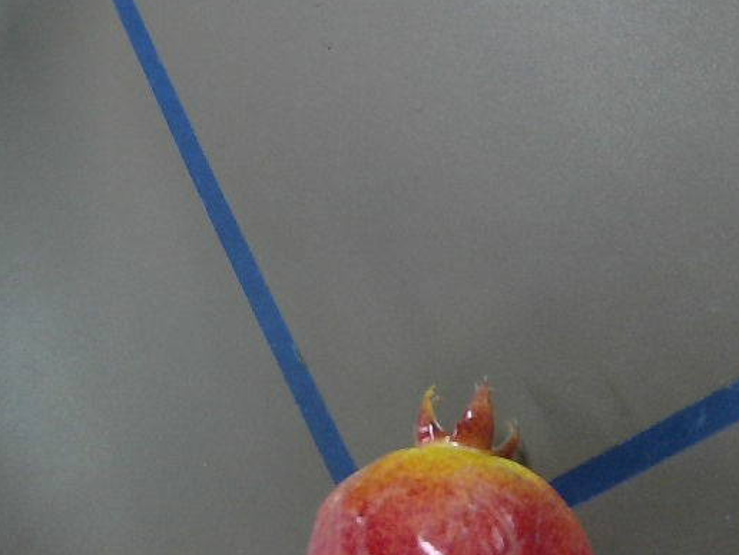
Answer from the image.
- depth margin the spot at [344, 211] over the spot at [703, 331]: 56mm
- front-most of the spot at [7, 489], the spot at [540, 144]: the spot at [540, 144]
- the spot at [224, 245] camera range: 270mm
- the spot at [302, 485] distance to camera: 239mm
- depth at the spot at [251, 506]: 246mm
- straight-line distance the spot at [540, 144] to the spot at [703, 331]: 79mm
